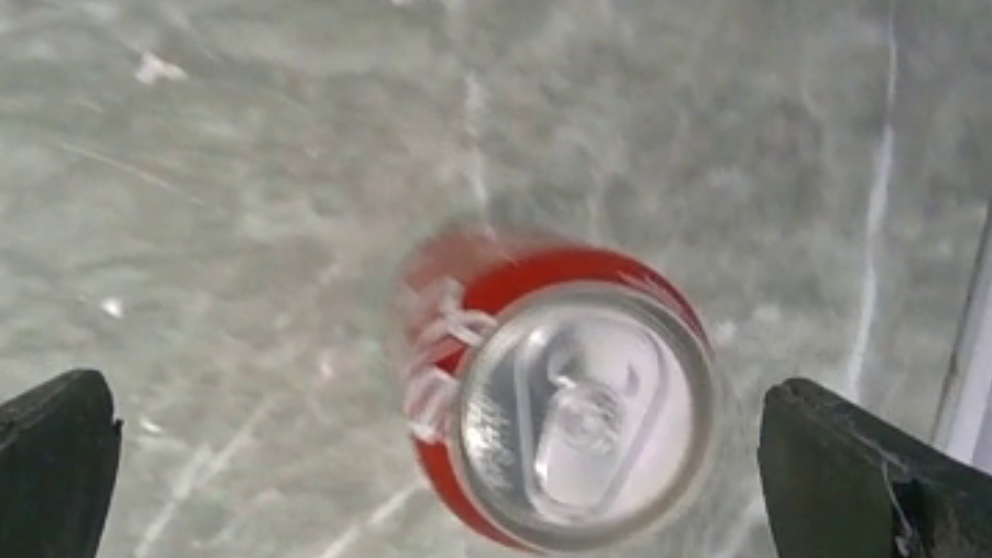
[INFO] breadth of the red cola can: 6.5 cm.
